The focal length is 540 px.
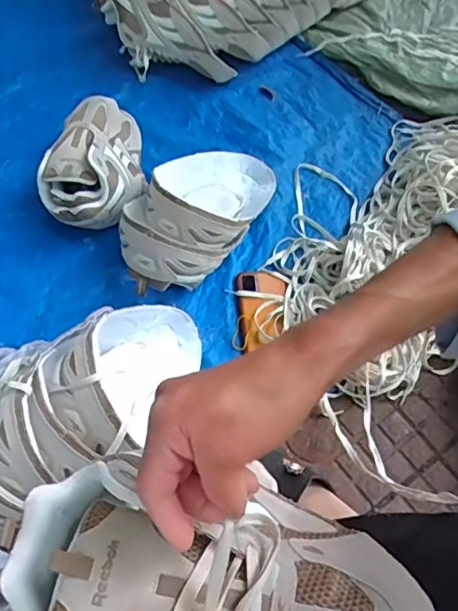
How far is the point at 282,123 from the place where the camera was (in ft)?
3.364

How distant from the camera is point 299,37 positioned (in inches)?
43.67

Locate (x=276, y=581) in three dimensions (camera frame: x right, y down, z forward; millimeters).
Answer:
(27, 156, 306)

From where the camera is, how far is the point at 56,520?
13.60 inches

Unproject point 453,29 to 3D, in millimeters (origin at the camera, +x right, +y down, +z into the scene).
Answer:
(490, -601, 1195)

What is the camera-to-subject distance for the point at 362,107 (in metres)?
1.062

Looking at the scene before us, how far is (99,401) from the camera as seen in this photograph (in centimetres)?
57.5

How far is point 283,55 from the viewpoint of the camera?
43.56 inches

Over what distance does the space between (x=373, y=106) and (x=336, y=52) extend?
5.52 inches

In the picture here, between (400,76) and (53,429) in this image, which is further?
(400,76)

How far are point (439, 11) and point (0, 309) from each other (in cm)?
110.2

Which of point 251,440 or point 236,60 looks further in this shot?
point 236,60

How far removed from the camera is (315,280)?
0.852 metres

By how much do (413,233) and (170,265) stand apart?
39.5cm

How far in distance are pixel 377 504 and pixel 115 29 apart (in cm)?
96.2

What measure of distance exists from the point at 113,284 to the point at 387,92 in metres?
0.667

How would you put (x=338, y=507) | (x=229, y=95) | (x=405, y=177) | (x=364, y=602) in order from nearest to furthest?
(x=364, y=602), (x=338, y=507), (x=405, y=177), (x=229, y=95)

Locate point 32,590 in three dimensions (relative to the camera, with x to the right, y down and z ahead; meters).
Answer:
(-0.118, 0.171, 0.323)

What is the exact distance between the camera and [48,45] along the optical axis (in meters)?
1.067

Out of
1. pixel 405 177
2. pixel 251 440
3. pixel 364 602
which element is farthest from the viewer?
pixel 405 177

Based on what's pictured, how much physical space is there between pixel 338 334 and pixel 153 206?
1.889 feet

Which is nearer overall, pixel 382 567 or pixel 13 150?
pixel 382 567

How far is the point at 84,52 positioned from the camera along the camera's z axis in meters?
1.056
